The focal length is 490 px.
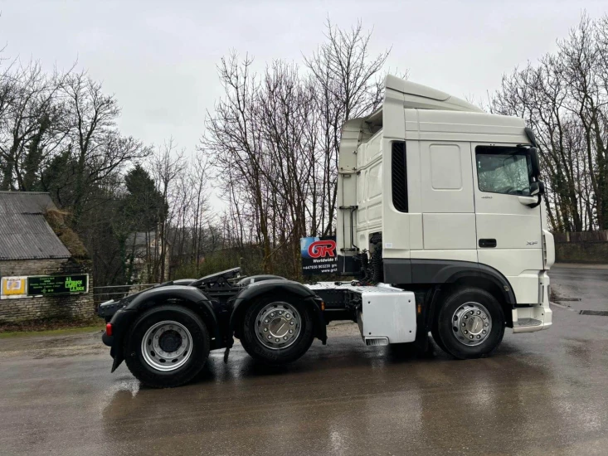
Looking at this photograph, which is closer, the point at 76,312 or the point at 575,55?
the point at 76,312

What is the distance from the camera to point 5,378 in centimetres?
689

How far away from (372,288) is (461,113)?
2.79 m

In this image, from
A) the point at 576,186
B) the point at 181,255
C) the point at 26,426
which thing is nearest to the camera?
the point at 26,426

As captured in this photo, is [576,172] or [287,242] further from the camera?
[576,172]

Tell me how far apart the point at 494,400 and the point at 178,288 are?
3.80m

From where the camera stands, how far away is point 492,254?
22.6ft

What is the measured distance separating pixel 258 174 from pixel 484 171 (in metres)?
11.3

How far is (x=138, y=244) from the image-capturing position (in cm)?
3272

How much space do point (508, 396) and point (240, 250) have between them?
16456mm

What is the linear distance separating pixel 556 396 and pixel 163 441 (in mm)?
3911

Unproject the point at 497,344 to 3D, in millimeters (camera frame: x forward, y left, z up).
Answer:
(6887, -2690, -1622)

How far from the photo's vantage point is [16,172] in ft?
95.5

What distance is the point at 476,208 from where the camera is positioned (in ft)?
22.5

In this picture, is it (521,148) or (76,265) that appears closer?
(521,148)

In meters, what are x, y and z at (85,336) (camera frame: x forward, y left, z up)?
(11.25, 4.96, -2.46)

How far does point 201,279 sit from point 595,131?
37.3m

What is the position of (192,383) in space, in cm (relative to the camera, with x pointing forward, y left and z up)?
(616, 138, -193)

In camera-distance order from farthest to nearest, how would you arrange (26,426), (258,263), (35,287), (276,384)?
1. (258,263)
2. (35,287)
3. (276,384)
4. (26,426)

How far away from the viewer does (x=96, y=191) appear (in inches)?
1276

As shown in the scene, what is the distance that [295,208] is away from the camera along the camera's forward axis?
57.0 feet

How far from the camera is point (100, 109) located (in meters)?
34.9

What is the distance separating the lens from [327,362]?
705cm
